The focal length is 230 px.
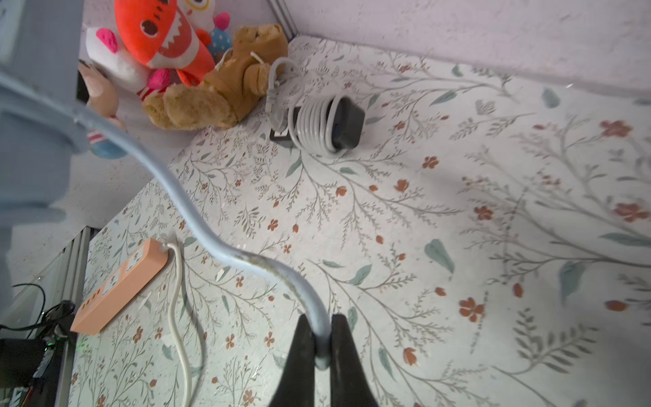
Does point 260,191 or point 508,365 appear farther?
point 260,191

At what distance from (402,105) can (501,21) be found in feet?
0.457

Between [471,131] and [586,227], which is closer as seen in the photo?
[586,227]

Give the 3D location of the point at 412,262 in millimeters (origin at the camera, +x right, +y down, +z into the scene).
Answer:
(86, 57, 219)

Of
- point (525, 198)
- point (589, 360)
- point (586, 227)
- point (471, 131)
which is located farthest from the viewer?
point (471, 131)

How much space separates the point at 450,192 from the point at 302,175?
195mm

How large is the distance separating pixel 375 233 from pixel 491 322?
4.58 inches

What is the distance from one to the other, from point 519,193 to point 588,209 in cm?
4.3

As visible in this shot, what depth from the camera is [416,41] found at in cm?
37.7

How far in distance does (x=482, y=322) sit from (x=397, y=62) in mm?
351

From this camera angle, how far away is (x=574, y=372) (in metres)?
0.147

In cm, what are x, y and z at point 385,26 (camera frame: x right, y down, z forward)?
(11.1, -28.7, 40.5)

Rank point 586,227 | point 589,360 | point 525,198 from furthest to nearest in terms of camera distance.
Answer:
point 525,198 > point 586,227 > point 589,360

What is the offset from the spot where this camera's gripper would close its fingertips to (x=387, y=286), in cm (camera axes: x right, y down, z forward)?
(6.1, 2.7, 12.3)

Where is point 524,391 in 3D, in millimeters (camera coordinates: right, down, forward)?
(134, 120, 152)

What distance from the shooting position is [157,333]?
318 mm

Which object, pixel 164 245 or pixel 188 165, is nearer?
pixel 164 245

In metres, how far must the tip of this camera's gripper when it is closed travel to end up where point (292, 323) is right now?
0.166

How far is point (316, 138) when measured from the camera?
0.932ft

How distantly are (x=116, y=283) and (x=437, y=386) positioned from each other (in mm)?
442

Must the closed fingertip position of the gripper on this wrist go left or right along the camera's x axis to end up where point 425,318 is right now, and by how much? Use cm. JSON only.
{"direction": "right", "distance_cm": 8.7}

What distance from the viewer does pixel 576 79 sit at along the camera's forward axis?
25.1 centimetres

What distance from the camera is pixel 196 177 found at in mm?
475

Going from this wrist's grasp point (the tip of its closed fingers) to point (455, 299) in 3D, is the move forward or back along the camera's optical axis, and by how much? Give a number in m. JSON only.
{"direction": "forward", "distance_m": 0.096}

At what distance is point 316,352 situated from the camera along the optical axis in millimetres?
81

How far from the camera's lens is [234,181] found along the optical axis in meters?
0.408

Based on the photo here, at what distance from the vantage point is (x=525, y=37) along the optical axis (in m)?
0.269
